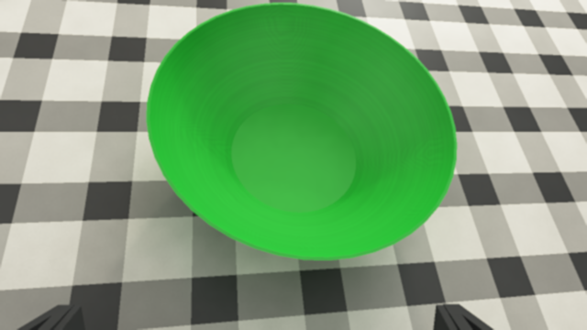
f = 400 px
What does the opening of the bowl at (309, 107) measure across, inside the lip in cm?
14.7
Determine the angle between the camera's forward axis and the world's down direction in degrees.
31
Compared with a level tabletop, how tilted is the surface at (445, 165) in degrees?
66
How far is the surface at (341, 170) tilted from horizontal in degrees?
0
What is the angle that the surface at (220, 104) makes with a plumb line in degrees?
46
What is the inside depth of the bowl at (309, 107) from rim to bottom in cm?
4.4
